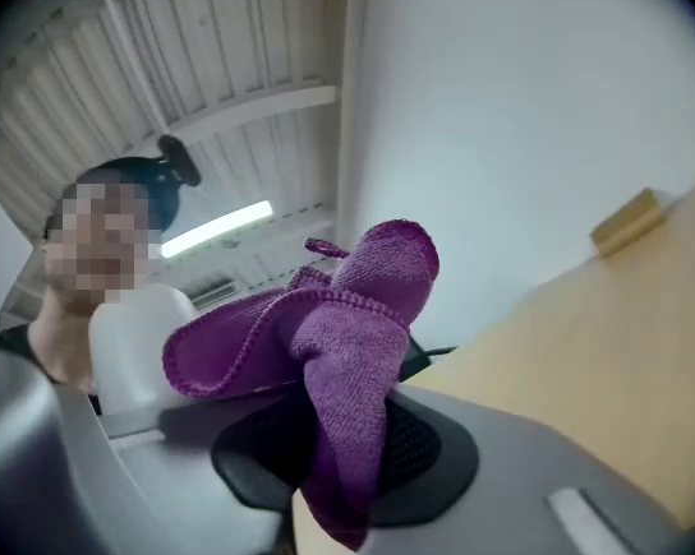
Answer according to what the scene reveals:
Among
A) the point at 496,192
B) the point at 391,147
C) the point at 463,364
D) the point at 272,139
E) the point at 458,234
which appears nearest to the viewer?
the point at 463,364

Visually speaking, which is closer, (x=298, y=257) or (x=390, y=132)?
(x=390, y=132)

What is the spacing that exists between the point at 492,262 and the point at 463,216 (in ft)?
0.895

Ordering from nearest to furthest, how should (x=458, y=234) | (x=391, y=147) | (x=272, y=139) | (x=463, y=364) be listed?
(x=463, y=364) → (x=458, y=234) → (x=391, y=147) → (x=272, y=139)

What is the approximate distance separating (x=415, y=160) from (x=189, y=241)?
1.980m

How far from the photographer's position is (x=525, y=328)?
1.116 feet

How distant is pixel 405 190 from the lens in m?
1.213

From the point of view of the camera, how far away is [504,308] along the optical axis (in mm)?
789

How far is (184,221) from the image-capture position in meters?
1.804

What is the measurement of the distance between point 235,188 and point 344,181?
1171 mm

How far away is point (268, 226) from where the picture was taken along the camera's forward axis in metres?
2.565

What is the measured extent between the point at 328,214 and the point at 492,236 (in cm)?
224.6

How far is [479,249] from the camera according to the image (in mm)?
843

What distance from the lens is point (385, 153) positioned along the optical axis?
4.045ft

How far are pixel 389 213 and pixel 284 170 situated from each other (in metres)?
1.292

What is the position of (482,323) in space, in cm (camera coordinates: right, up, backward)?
(77.9, -26.1, -96.0)

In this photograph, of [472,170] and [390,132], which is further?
[390,132]

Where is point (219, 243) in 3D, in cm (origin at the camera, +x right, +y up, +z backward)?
(-175.6, 48.4, -237.5)

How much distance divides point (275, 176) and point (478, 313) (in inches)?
89.26

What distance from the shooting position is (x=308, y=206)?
2.588 metres

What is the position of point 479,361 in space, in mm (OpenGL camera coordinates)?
(278, -176, -336)

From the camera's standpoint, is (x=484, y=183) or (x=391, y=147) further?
(x=391, y=147)

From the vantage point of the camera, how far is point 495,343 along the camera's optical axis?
1.212 ft
